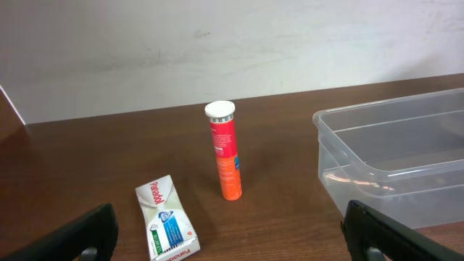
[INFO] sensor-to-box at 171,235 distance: 25 cm
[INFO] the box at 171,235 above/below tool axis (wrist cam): Down by 14 cm
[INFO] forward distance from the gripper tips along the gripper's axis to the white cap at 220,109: 18 cm
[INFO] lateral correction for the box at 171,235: Left by 6 cm
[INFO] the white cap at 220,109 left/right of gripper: Left
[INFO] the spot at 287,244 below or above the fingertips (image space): Below
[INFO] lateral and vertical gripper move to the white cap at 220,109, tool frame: Left by 1 cm; down by 2 cm
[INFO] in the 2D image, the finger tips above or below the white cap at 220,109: Below
